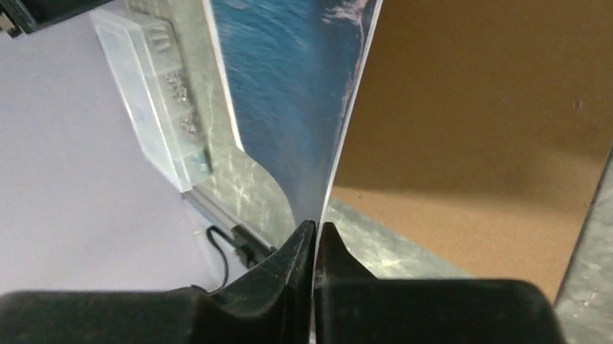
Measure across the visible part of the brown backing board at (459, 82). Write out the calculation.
Physical span ~ 11.5 cm
Edge pixels: (370, 50), (612, 138)
Span in the image = sqrt((612 - 370)**2 + (138 - 50)**2) = 258 px
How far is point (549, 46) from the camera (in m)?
0.136
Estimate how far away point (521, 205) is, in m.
0.172
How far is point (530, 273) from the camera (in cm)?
18.4
